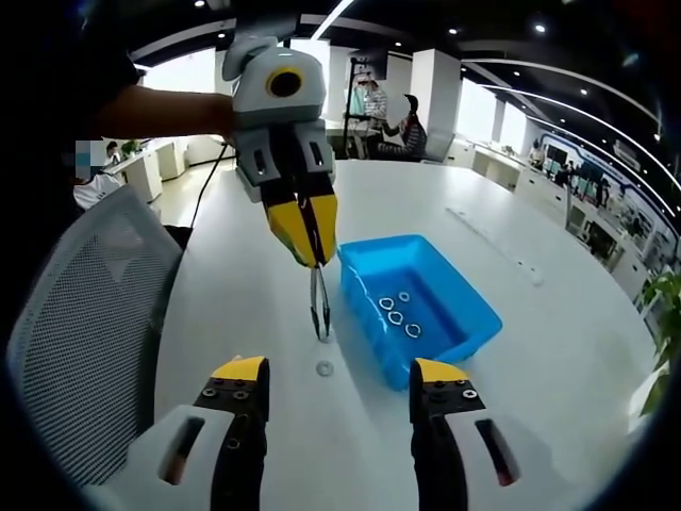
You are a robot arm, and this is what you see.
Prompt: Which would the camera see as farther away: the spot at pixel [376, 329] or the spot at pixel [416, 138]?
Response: spot at pixel [416, 138]

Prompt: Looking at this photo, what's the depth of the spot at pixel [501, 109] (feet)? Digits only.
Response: 11.6

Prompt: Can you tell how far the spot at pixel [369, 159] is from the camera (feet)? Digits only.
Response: 7.2

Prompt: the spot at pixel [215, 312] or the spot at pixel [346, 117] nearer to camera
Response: spot at pixel [215, 312]

